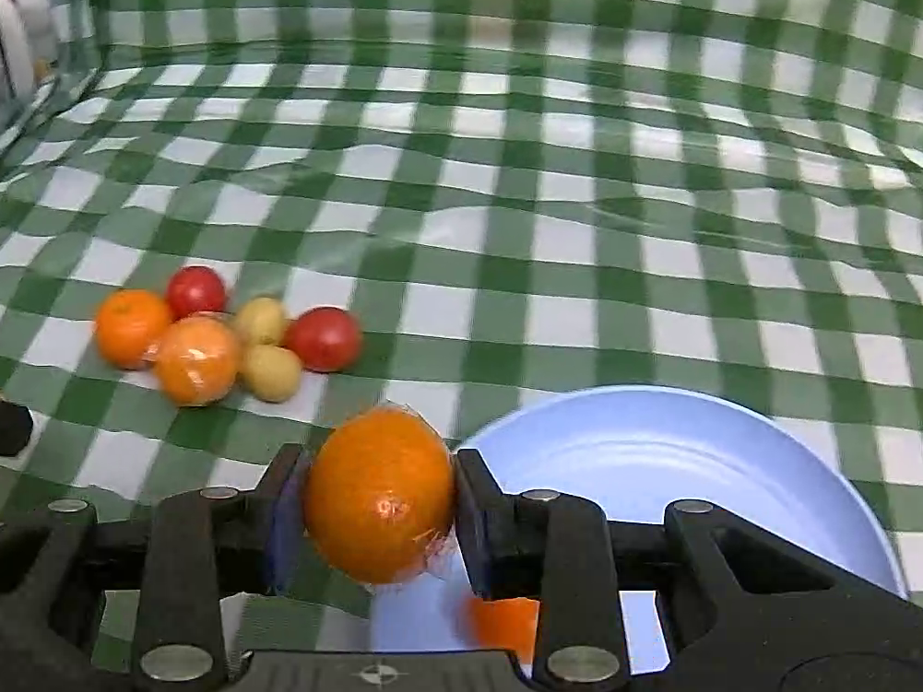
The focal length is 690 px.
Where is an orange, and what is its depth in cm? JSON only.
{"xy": [379, 488], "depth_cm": 12.4}
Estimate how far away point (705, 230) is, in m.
0.373
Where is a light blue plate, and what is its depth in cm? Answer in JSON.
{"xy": [635, 451], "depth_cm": 26.5}
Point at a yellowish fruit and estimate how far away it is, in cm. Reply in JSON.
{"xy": [272, 372], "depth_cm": 30.0}
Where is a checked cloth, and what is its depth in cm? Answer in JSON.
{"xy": [681, 35], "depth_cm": 46.6}
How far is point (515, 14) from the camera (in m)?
0.486
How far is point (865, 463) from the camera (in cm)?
26.2
